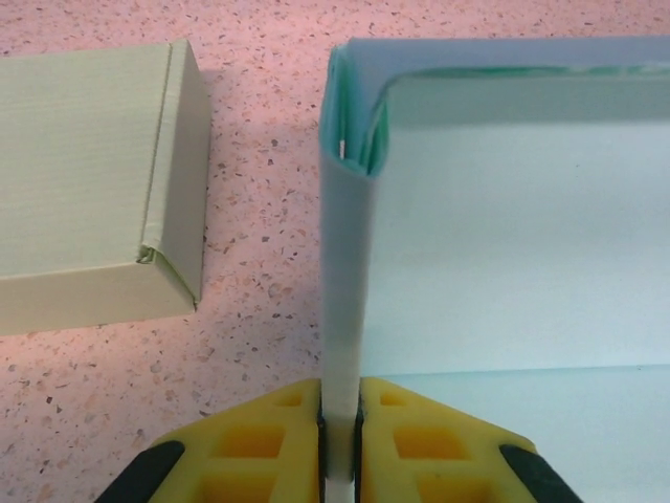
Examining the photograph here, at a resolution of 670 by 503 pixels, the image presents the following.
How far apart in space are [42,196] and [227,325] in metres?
0.073

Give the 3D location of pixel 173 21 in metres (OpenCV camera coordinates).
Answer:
(-0.097, -0.137, 0.241)

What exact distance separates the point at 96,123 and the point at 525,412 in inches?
6.75

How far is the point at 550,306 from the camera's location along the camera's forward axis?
111 millimetres

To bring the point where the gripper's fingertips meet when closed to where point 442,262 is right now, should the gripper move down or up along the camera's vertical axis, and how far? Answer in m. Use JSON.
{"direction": "up", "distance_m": 0.031}

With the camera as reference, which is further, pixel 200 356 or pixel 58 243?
pixel 200 356

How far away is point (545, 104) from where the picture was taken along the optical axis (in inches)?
2.83

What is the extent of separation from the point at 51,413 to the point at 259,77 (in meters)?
0.175

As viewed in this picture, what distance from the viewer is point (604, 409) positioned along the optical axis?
121 millimetres

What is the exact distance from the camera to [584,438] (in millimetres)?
117

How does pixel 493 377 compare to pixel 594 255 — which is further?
pixel 493 377

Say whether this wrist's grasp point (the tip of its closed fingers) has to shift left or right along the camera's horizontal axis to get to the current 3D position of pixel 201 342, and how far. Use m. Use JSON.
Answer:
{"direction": "left", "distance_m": 0.049}

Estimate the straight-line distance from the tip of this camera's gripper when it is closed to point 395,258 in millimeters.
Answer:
35

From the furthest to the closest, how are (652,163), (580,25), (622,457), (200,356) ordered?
(580,25)
(200,356)
(622,457)
(652,163)

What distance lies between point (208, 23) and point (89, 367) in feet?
0.659

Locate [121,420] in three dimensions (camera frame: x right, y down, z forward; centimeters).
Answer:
(-7.0, 5.6, 13.2)

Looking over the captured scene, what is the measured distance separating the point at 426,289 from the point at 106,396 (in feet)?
0.369

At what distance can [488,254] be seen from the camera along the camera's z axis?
9.8 cm

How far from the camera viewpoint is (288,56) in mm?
222

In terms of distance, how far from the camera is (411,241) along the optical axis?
95mm

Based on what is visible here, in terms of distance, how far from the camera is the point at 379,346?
0.123 metres

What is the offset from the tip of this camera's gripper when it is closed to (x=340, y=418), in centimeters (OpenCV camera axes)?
(0.0, -0.7, -2.7)

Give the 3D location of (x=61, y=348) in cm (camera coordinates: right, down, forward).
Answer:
(-9.8, 3.5, 14.5)

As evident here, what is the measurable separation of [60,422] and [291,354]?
79 millimetres

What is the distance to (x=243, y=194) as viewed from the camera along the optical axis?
0.579 ft

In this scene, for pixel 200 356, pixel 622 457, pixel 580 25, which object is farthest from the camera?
pixel 580 25

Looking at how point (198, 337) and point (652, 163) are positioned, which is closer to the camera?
point (652, 163)
